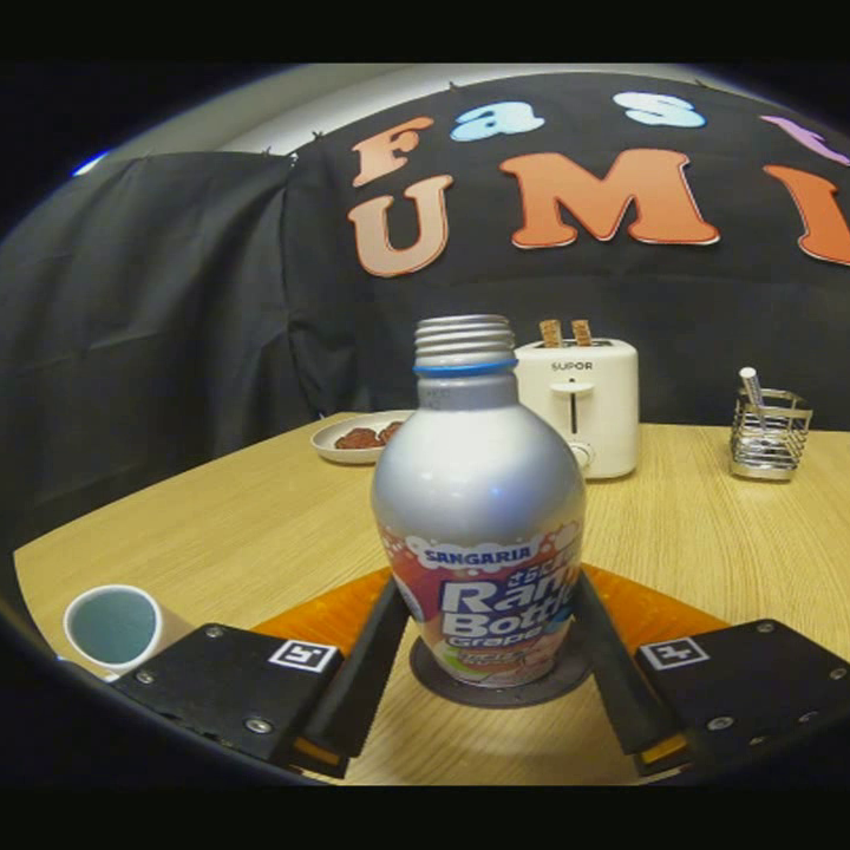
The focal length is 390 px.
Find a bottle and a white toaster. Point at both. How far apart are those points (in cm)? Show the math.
Bottle: at (476, 497), depth ≈ 9.1 cm
White toaster: at (576, 379), depth ≈ 38.8 cm
Difference in the image plane ≈ 13.5 cm
Depth difference = 38.8 - 9.1 = 29.7 cm
Total distance = √(difference in the image plane² + depth difference²) = √(13.5² + 29.7²) = 32.6 cm
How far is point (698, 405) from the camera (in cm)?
62.4
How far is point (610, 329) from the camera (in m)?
0.64
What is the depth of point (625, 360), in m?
0.38
